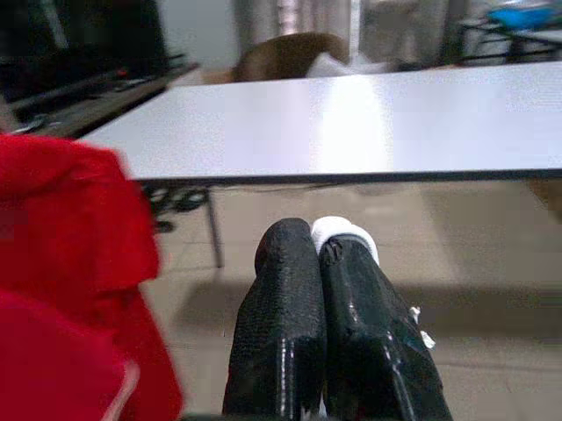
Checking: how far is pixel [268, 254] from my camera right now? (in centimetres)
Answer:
7.6 centimetres
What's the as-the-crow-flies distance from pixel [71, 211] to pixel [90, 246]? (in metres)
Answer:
0.043 metres
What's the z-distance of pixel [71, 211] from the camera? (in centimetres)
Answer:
36.2 centimetres
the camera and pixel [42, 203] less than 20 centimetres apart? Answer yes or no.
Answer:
no
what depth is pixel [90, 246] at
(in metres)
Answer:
0.381 metres
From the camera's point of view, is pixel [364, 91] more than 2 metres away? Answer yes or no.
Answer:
no
